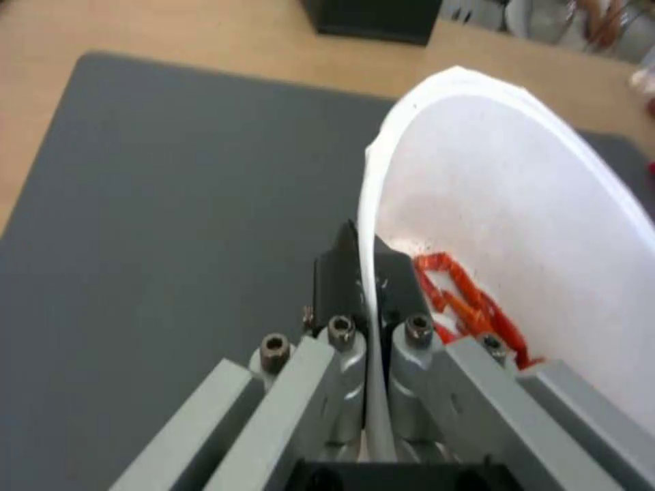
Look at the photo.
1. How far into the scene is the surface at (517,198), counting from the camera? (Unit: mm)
209 mm
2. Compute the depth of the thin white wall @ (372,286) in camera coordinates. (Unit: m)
0.115 m
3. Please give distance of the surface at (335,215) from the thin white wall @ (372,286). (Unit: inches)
8.0 in
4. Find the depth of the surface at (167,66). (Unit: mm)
369 mm
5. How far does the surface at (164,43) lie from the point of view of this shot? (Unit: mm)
403 mm
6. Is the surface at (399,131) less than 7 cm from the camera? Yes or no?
no
